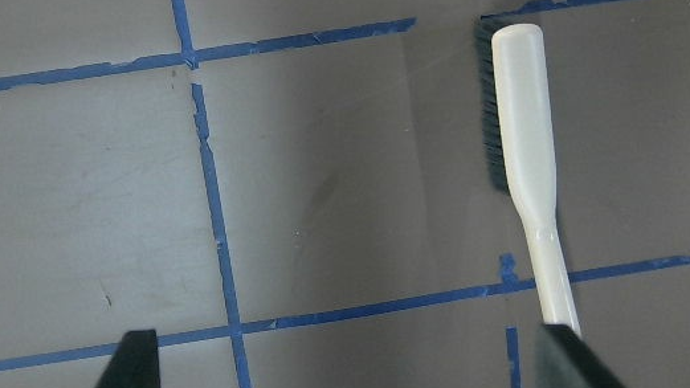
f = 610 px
Prompt: L/R offset to the brush @ 517,106 from the tips, in cm? Use signs: + is right.
Response: 15.1

Prompt: Tell me whether the jaws would still fall short of the brush @ 517,106 once pushed 47cm along their axis. Write 1 for yes and 0 for no.
Response: 0

Prompt: In the gripper frame, how far must I translate up or down so I'm aligned with the brush @ 517,106, in cm? Count up as positive.
Response: 3.6

